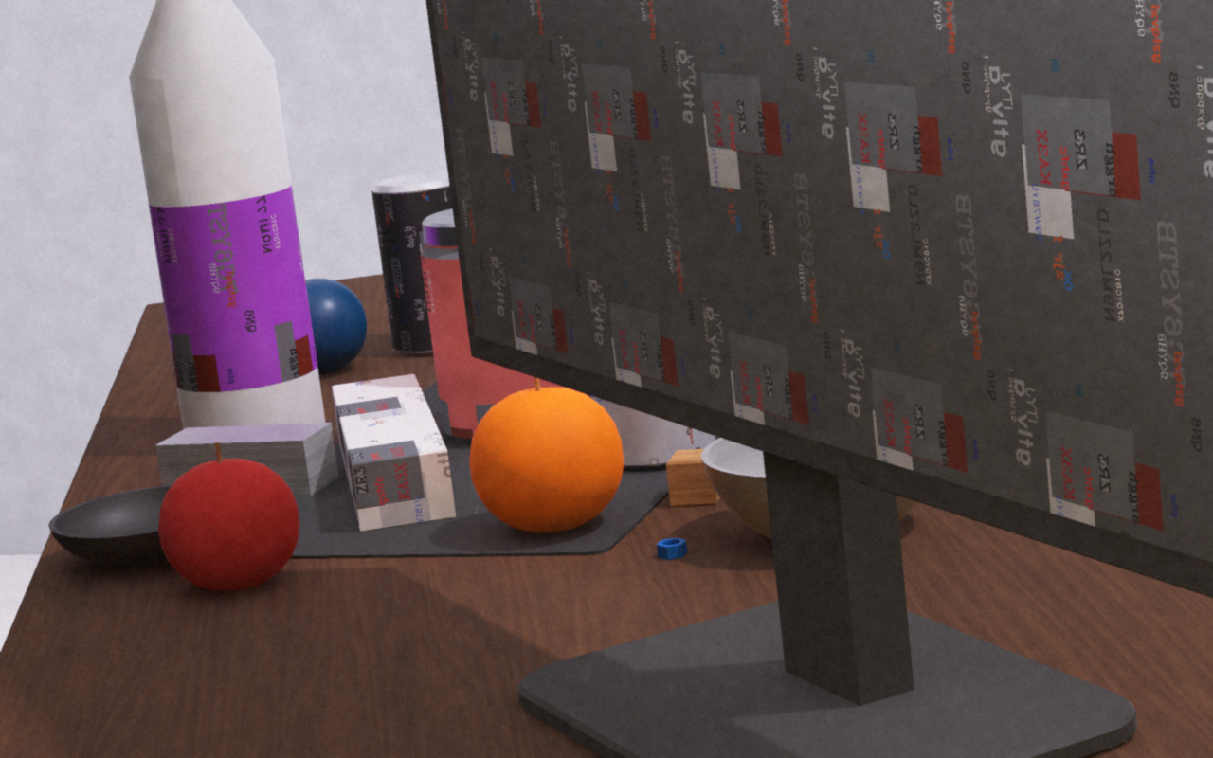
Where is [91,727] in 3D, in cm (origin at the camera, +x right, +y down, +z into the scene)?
(-21.9, 14.8, 106.5)

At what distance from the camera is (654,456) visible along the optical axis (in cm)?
136.4

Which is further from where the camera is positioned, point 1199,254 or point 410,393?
point 410,393

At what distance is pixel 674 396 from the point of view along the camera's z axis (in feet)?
3.35

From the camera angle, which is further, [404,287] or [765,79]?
[404,287]

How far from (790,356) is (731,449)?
0.32 metres

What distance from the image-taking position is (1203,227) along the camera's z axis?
2.319ft

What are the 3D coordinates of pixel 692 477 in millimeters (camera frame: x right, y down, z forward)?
(44, 51, 1293)

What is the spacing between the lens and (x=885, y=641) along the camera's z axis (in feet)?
3.14

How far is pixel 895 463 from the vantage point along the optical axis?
0.88 metres

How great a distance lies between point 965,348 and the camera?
82.6 cm

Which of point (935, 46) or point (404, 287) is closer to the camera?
point (935, 46)

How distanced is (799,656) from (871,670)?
4.3cm

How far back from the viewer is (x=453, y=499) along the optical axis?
51.94 inches

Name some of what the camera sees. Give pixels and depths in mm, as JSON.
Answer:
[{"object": "nut", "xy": [672, 549], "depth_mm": 1207}, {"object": "block", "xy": [263, 444], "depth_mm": 1404}]

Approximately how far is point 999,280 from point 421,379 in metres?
0.92

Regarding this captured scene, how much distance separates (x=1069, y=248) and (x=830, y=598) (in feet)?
0.78

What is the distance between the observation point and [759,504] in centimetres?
117.7
